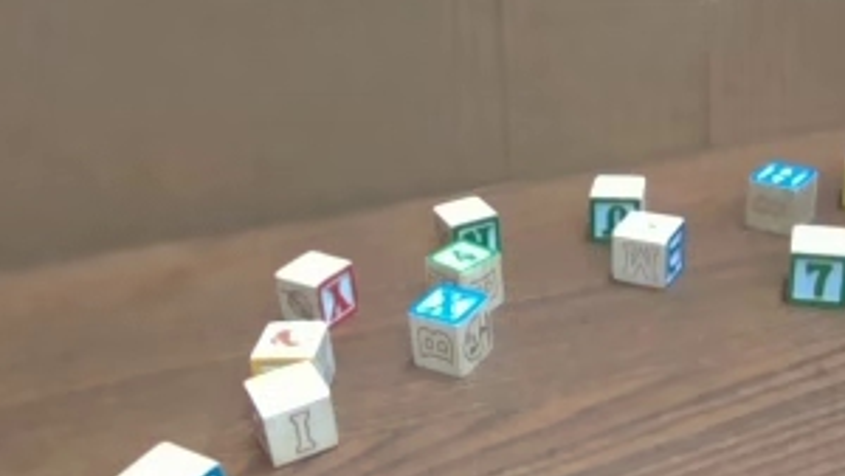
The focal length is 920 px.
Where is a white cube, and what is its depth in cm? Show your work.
Pixel: (294, 404)
Endpoints: (280, 371), (308, 454)
Span in the image = √((308 - 280)² + (454 - 371)²) = 88 px
Real span ≈ 3.7 cm
Distance from the camera = focal length · real span / span in the image = 920 · 3.7 / 88 = 38.7 cm
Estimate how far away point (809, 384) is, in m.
0.41
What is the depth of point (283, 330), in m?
0.43
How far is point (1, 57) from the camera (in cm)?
56.5
